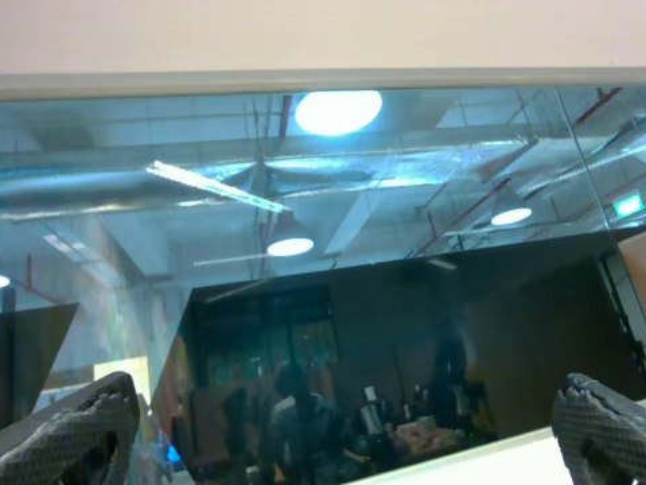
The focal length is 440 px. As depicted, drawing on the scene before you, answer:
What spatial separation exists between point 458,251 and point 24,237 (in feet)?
3.474

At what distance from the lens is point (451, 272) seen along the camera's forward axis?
1.060 meters

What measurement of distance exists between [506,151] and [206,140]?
133.9 centimetres

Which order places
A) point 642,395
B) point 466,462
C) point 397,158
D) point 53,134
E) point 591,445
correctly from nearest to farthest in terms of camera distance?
point 591,445
point 466,462
point 642,395
point 53,134
point 397,158

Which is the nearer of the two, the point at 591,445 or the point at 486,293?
the point at 591,445

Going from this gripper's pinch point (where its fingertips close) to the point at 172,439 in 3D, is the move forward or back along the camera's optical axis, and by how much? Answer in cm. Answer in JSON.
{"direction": "forward", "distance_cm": 75.1}

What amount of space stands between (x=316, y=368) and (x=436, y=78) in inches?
32.27

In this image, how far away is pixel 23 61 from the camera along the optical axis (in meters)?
0.966

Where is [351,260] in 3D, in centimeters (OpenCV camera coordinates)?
(7.1, 4.4, 106.2)

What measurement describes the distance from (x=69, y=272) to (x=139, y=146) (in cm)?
54.1

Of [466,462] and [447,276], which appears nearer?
[466,462]

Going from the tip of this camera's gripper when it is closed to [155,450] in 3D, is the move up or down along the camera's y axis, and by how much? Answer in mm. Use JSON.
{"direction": "down", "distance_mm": 360}

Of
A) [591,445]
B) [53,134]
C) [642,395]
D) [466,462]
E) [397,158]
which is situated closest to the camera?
[591,445]

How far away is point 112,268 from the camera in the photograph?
1.050 m

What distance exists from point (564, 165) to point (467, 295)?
135.7 centimetres

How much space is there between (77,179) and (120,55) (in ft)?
1.594

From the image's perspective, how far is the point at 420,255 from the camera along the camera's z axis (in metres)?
1.077

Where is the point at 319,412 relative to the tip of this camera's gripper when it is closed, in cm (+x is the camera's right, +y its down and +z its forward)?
(-1.0, 31.6, 80.4)

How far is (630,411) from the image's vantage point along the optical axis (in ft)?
0.232

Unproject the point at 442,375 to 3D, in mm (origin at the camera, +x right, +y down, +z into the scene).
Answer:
(268, 297, 968)

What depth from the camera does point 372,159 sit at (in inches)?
72.72

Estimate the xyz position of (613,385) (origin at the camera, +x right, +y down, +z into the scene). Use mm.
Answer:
(710, 351, 1029)

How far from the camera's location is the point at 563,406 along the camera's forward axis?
8.9 cm

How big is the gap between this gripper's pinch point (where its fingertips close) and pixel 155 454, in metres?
0.885

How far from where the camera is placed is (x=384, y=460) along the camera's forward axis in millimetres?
883

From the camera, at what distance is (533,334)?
104.2 cm

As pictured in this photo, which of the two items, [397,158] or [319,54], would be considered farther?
[397,158]
